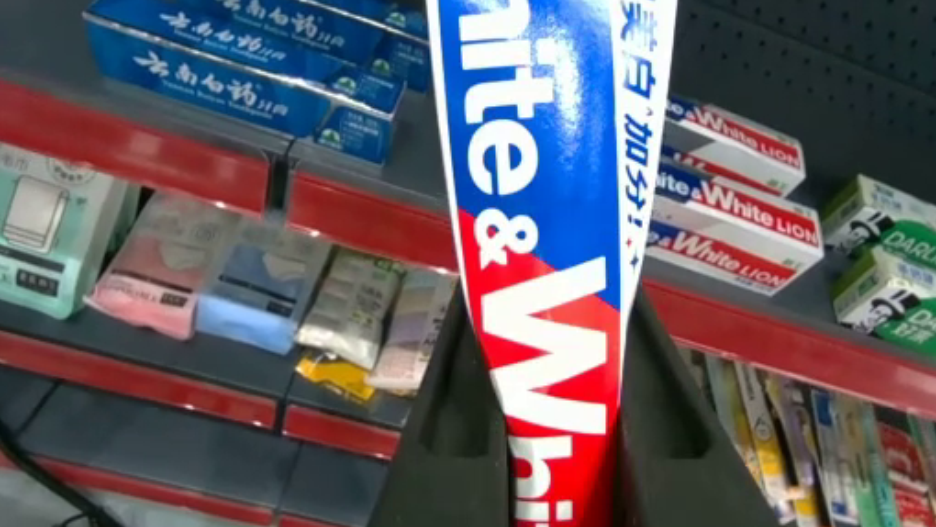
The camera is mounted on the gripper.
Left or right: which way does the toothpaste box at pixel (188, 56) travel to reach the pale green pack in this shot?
right
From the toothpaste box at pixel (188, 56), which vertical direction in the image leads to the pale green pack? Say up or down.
down
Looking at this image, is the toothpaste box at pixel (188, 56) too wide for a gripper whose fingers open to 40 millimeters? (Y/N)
Y
